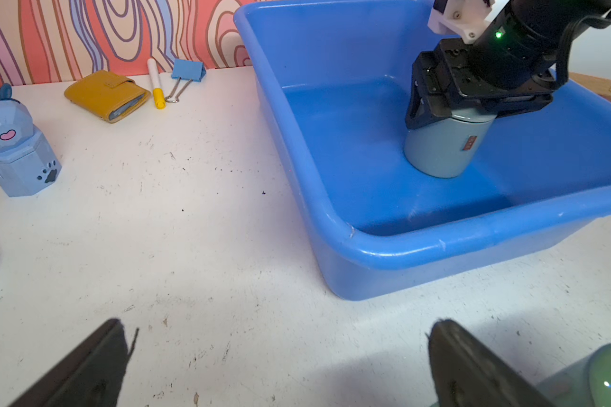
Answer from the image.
### How far do the fingertips need to slide left or right to match up with the blue basket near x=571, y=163?
A: 28.8 centimeters left B: 28.8 centimeters right
B

### By how much, and which way, is the blue figurine near x=14, y=153 off to the side of the gripper?
A: 27.0 centimeters left B: 27.0 centimeters right
A

### What is the depth value of the blue figurine near x=14, y=153?
A: 32.7 centimeters B: 66.6 centimeters C: 135.9 centimeters
A

### Report the distance the blue basket lies ahead of the fingertips along the gripper's heading.
A: 59.4 centimeters B: 35.6 centimeters C: 12.7 centimeters D: 21.3 centimeters
D

